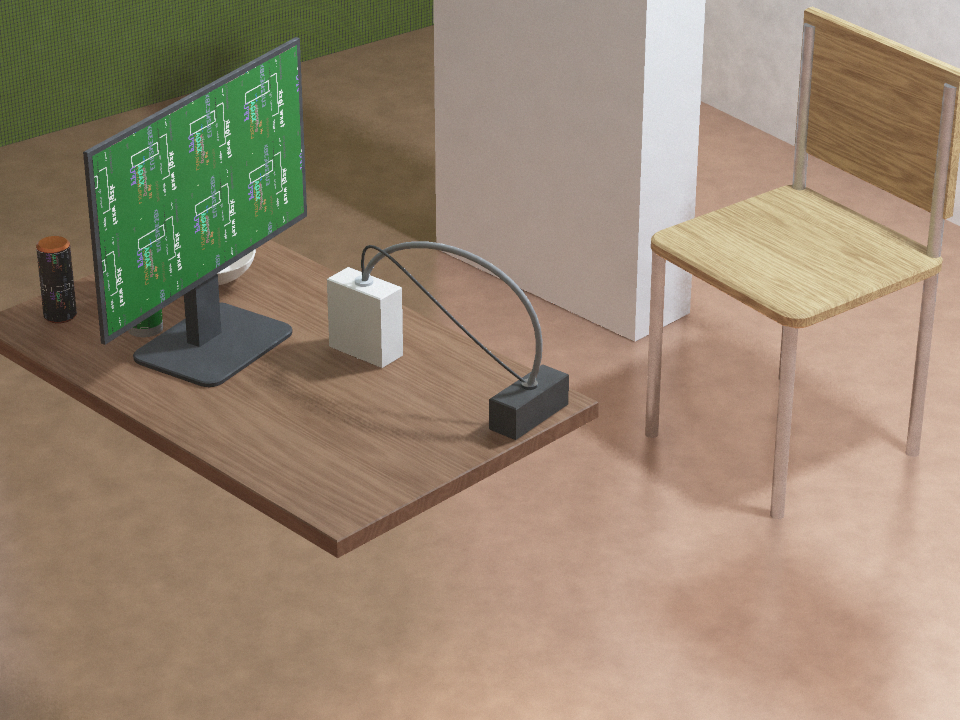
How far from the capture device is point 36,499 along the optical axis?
4731 mm

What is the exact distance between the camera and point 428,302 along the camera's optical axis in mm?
5442

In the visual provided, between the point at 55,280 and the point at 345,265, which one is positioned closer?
the point at 55,280

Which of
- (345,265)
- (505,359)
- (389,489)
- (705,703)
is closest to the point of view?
(389,489)

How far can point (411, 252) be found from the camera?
5.66 meters

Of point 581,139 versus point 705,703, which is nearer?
point 705,703

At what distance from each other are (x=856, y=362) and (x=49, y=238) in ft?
6.89

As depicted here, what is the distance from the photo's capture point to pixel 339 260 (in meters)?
5.62

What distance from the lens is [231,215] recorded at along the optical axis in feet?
12.01

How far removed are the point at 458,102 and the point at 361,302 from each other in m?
1.86

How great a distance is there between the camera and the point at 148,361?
12.021 ft

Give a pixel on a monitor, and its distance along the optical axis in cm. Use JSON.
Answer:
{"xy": [198, 214], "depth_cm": 358.8}

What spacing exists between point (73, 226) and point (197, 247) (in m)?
2.25

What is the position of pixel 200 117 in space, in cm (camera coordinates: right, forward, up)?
(-41.6, 352.6, 36.1)

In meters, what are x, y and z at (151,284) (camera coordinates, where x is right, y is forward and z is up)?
(-0.490, 3.535, 0.113)

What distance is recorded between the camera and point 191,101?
11.473 feet

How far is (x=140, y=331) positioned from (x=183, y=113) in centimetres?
42.1

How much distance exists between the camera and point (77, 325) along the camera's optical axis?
3.78 m
